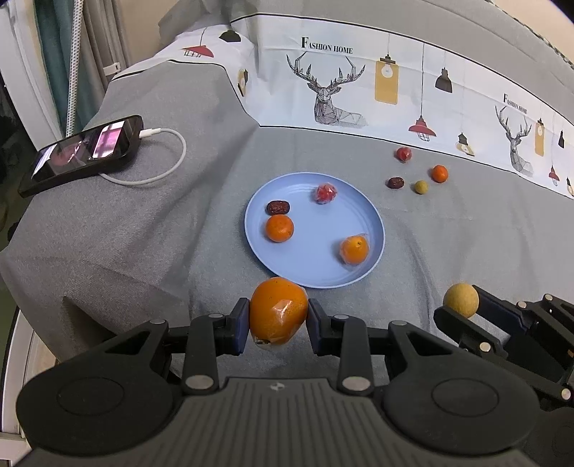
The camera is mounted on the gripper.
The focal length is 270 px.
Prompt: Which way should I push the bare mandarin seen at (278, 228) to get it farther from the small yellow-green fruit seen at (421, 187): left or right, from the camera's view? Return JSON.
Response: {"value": "left"}

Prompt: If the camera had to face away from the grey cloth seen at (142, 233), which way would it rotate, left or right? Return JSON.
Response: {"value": "right"}

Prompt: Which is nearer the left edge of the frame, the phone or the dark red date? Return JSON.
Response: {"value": "the phone"}

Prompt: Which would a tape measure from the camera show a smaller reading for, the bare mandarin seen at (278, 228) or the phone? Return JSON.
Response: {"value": "the phone"}

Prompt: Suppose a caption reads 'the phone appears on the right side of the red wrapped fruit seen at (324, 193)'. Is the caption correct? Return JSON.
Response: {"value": "no"}

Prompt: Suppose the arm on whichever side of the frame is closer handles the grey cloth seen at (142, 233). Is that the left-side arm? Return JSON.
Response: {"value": "yes"}

